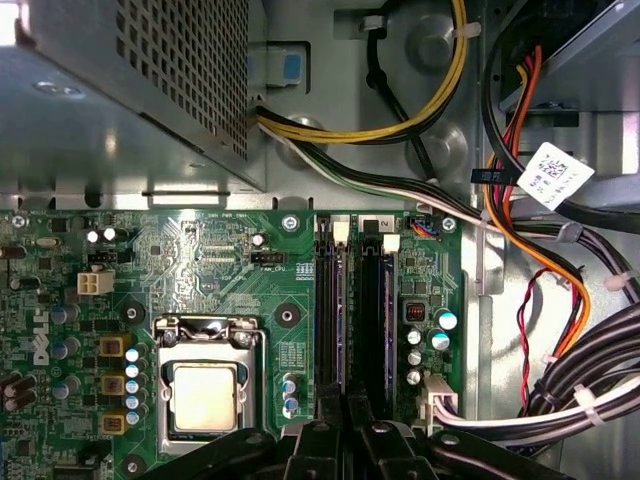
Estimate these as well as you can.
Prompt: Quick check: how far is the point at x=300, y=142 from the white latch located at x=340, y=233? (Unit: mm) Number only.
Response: 43

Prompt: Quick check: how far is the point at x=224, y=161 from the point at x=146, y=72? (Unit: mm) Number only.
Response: 52

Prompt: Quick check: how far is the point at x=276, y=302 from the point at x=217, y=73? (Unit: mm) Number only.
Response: 104

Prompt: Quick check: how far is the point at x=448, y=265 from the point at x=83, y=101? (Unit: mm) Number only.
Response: 157

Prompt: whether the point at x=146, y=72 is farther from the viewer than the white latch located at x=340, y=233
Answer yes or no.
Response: No

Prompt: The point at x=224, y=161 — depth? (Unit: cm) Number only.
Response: 12.5

